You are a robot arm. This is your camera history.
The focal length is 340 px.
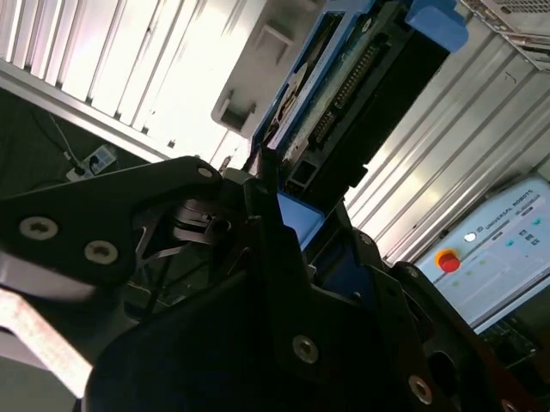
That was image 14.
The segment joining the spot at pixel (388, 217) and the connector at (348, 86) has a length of 46.9cm.
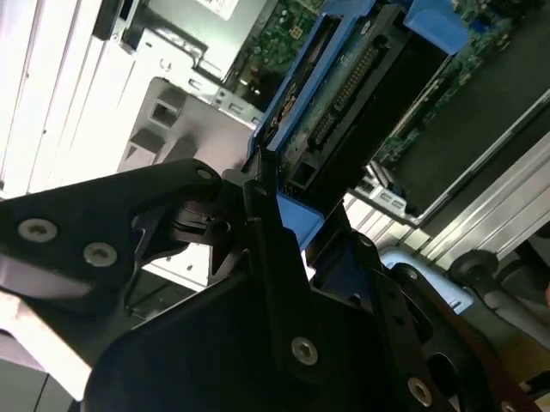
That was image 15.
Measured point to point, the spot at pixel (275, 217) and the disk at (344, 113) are 4.8cm apart.
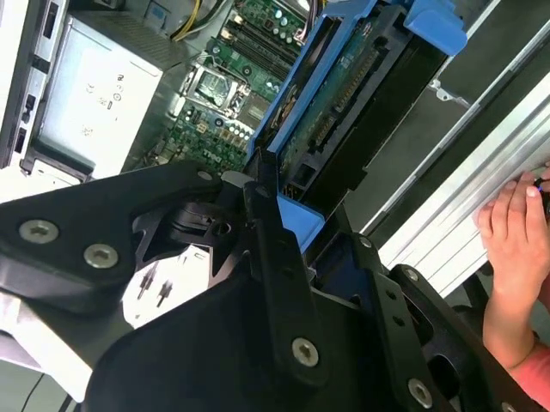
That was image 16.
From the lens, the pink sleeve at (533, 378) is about 62.8cm away.
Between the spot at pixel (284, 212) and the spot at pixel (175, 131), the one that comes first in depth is the spot at pixel (284, 212).
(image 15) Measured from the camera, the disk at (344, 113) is 11.9cm away.
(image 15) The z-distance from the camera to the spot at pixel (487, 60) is 40.4cm.
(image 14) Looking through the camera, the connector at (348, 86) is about 11.6cm away.
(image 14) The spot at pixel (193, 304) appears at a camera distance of 7.0cm.
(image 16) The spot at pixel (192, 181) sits 10.3cm from the camera.
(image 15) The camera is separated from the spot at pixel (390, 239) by 57.6cm.
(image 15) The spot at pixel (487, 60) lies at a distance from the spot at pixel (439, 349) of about 43.1cm.
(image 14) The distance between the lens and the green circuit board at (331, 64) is 13.4cm.
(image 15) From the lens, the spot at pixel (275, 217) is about 9.9cm away.
